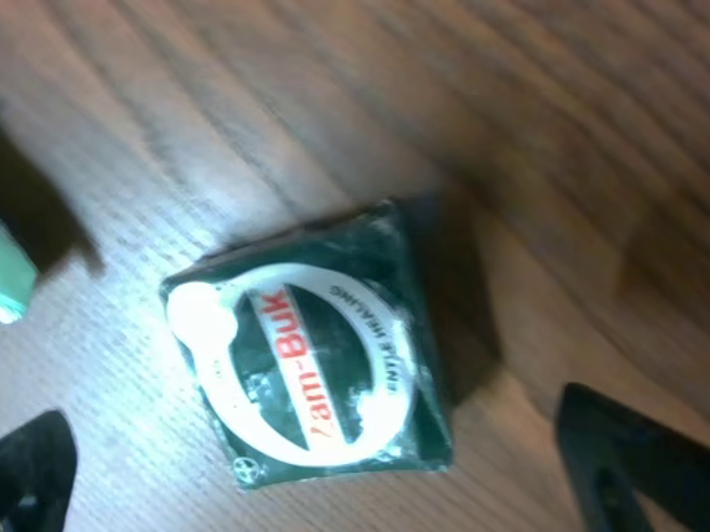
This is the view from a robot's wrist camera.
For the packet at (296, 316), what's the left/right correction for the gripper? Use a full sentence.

The TCP must translate sideways to align with the packet at (296, 316), by 0.1 centimetres to the left.

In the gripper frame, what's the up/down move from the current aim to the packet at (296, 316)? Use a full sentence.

Seen from the wrist camera, the packet at (296, 316) sits off the gripper axis vertically, at 1.2 centimetres up.

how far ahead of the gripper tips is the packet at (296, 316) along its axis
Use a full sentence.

The along-axis distance from the fingertips to the packet at (296, 316) works out to 2.8 centimetres.

